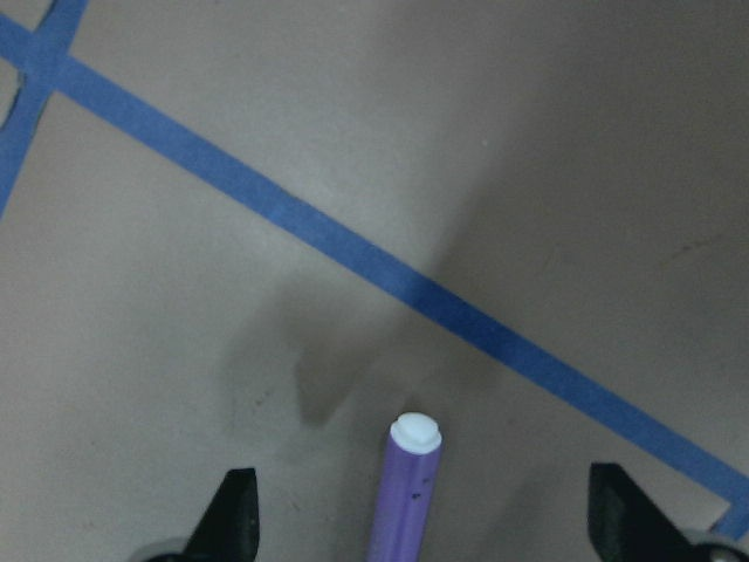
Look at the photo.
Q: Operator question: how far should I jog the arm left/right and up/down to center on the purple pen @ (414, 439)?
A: left 0.2 centimeters / up 1.3 centimeters
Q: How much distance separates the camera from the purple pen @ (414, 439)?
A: 15.6 centimeters
